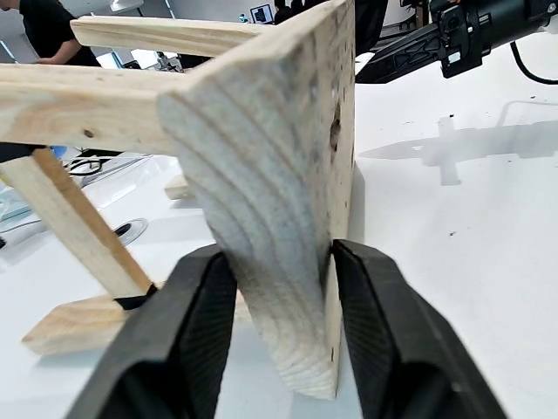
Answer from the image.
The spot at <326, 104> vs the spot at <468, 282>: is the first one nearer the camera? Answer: Yes
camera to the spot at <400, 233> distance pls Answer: 19.9 centimetres
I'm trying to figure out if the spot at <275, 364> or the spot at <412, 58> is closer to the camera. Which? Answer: The spot at <275, 364>
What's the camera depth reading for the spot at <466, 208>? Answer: 20.1 centimetres
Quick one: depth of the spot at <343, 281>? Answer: 8.4 centimetres
